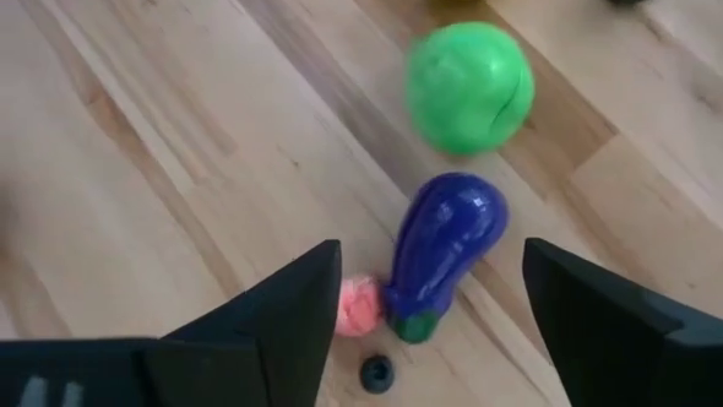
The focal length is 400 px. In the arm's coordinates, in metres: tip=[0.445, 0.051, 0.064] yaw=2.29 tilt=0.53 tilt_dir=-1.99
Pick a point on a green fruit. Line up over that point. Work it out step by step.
Green fruit: pixel (469, 81)
Going straight down, the gripper lands at: (453, 251)
Gap right in the picture ≈ 0.008 m
Gap up in the picture ≈ 0.059 m
Picture right, in the arm's axes = (cos(yaw), sin(yaw)) = (cos(2.29), sin(2.29)) = (-0.659, 0.752)
Picture up, in the arm's axes = (-sin(yaw), cos(yaw)) = (-0.752, -0.659)
Move = gap right * picture right + gap up * picture up = 0.008 * (-0.659, 0.752) + 0.059 * (-0.752, -0.659) = (-0.050, -0.033) m
Goal = tip + move = (0.445, 0.051) + (-0.050, -0.033) = (0.395, 0.018) m
Distance to move = sqrt((-0.050)^2 + (-0.033)^2) = 0.060 m
Already lined up (within 0.02 m)? 0.060 >= 0.02, so no
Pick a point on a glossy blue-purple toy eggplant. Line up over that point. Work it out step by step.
Glossy blue-purple toy eggplant: pixel (454, 227)
Going straight down, the gripper lands at: (453, 251)
Gap right in the picture ≈ 0.000 m
Gap up in the picture ≈ 0.009 m
Picture right, in the arm's axes = (cos(yaw), sin(yaw)) = (cos(2.29), sin(2.29)) = (-0.659, 0.752)
Picture up, in the arm's axes = (-sin(yaw), cos(yaw)) = (-0.752, -0.659)
Move = gap right * picture right + gap up * picture up = 0.000 * (-0.659, 0.752) + 0.009 * (-0.752, -0.659) = (-0.007, -0.006) m
Goal = tip + move = (0.445, 0.051) + (-0.007, -0.006) = (0.438, 0.045) m
Distance to move = sqrt((-0.007)^2 + (-0.006)^2) = 0.009 m
Already lined up (within 0.02 m)? 0.009 < 0.02, so yes
